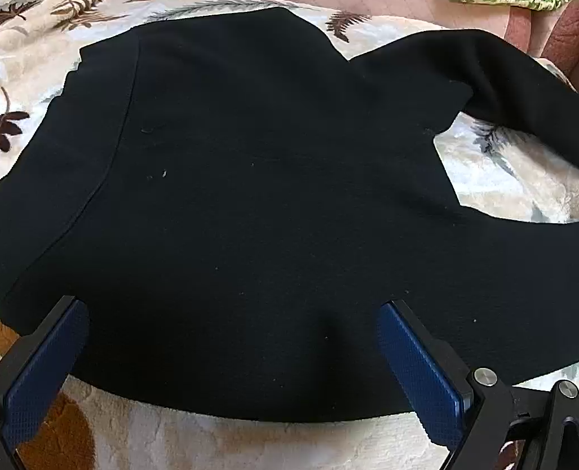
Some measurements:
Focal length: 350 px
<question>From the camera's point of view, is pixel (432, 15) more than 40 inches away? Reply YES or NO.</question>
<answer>NO</answer>
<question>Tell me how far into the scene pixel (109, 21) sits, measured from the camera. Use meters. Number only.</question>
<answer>0.319</answer>
